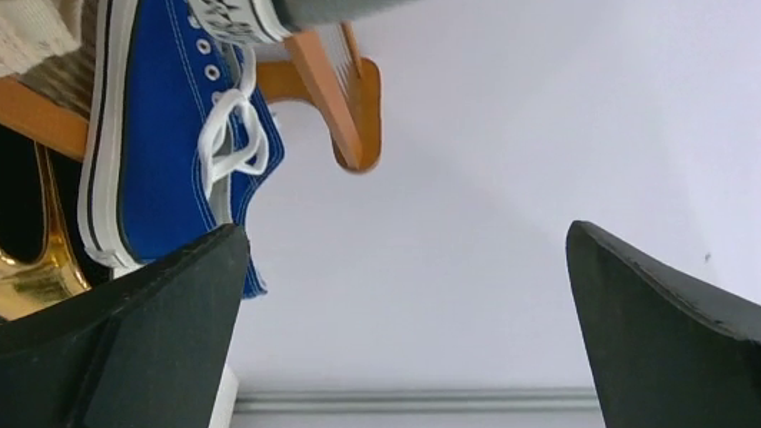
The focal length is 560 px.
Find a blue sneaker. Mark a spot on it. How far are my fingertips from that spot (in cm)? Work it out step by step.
Where the fingertips would meet: pixel (404, 236), depth ≈ 14.9 cm
Blue sneaker: pixel (185, 142), depth ≈ 32.3 cm
Ahead = object depth − fingertip depth = 32.3 − 14.9 = 17.4 cm
Right of the fingertips ≈ -12.6 cm
Down from the fingertips ≈ -3.2 cm
Total distance = √(ahead² + right² + down²) = √(17.4² + (-12.6)² + (-3.2)²) = 21.7 cm
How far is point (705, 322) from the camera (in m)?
0.08
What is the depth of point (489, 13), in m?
0.48
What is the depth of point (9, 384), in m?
0.06
